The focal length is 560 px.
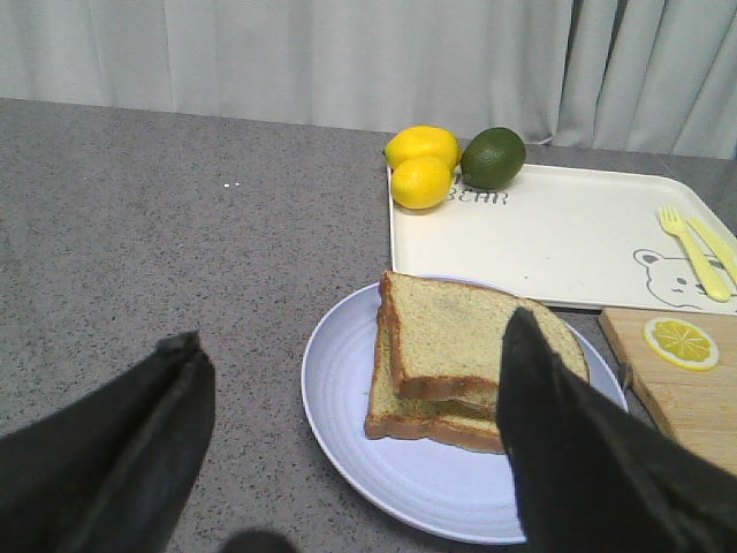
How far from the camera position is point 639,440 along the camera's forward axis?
7.8 cm

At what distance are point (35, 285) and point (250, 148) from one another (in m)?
0.309

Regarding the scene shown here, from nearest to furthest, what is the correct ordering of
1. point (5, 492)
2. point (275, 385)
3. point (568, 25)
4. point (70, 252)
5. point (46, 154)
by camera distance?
point (5, 492), point (275, 385), point (70, 252), point (46, 154), point (568, 25)

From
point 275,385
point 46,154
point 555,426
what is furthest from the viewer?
point 46,154

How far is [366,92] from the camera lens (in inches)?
29.44

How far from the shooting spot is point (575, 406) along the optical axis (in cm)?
8.6

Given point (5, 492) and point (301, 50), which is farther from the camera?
point (301, 50)

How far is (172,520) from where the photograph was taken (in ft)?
0.303

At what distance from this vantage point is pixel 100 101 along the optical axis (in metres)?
0.750

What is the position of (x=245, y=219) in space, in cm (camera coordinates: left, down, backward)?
(12.6, -3.2, -57.4)

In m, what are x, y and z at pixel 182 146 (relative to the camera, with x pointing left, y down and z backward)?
(0.227, -0.126, -0.688)

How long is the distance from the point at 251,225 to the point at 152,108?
0.985 feet

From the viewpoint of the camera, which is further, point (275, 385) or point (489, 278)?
point (489, 278)

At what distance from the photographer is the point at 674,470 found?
0.071 metres

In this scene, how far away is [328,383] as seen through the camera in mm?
401

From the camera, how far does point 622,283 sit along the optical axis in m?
0.546

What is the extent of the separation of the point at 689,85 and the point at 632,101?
7.4cm

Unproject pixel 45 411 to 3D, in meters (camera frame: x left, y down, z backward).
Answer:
(0.212, 0.105, -0.372)

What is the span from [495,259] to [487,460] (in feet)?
0.753

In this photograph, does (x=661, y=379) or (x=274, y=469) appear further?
(x=661, y=379)

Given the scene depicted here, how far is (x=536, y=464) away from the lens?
0.096 metres

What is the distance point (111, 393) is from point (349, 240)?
48.2cm

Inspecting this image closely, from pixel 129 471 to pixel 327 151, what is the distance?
65.9cm
